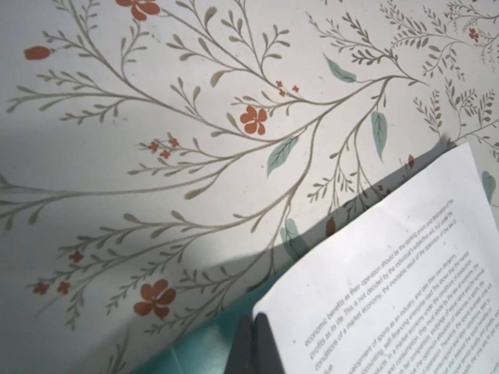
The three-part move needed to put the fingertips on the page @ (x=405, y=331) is 8.5 cm to the right, 4.8 cm down and 3.3 cm forward.
